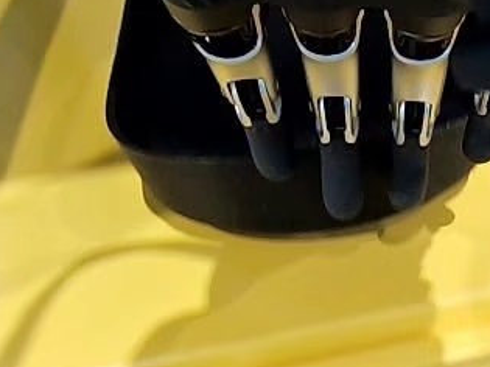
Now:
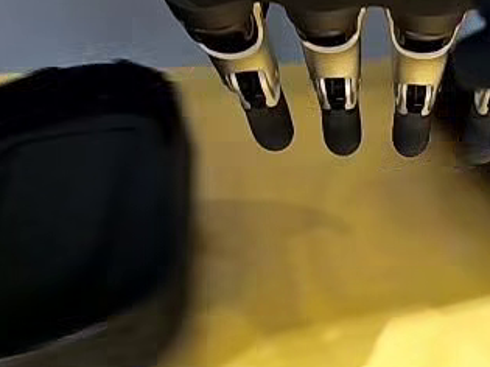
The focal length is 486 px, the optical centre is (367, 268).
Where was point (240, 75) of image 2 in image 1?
on the gripper
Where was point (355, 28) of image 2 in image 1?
on the gripper
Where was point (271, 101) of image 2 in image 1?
on the gripper
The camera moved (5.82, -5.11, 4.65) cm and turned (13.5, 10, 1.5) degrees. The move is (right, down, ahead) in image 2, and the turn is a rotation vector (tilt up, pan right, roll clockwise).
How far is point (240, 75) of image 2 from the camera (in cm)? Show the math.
Match in image 1: it moves with the camera, so can't triangulate
Estimated depth: about 13.7 cm
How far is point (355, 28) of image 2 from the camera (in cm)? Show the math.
Match in image 1: it moves with the camera, so can't triangulate
Estimated depth: about 13.2 cm
